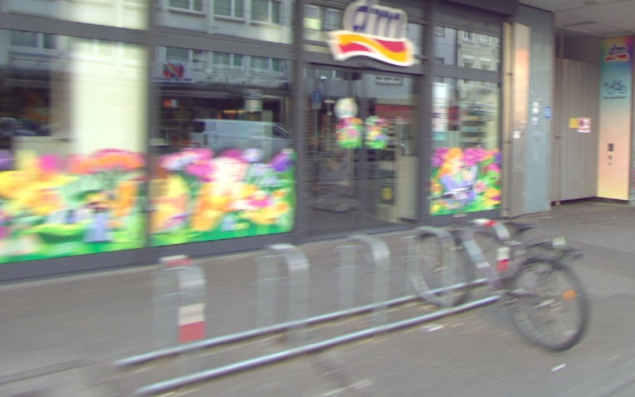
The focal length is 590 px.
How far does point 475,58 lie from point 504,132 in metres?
1.41

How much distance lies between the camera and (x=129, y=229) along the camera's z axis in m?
6.05

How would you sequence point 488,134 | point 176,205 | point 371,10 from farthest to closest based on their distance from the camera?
point 488,134 → point 371,10 → point 176,205

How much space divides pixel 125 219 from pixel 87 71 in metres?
1.39

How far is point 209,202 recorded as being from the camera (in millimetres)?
6461

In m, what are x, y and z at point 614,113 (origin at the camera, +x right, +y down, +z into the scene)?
(6.32, -1.72, 11.69)

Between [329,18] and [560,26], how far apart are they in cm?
571

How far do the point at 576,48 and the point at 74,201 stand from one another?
36.0 feet

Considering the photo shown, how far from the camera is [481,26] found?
8448mm

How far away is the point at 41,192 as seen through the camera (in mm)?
5620

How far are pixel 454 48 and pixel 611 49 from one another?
361 cm

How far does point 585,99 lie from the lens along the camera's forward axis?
11.5m

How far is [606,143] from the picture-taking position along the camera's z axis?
11902 millimetres

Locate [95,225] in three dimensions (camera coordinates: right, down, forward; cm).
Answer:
(-205, 22, 589)

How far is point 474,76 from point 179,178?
15.0 ft

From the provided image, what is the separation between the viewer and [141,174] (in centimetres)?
609

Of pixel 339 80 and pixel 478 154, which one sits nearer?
pixel 478 154

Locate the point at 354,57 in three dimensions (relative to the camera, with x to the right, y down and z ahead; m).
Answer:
(0.47, -1.70, 7.23)

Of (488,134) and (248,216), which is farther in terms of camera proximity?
(488,134)

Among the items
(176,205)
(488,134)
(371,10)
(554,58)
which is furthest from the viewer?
(554,58)

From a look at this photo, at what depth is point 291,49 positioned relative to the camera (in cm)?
674

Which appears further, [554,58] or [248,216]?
[554,58]

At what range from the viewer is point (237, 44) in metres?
6.40
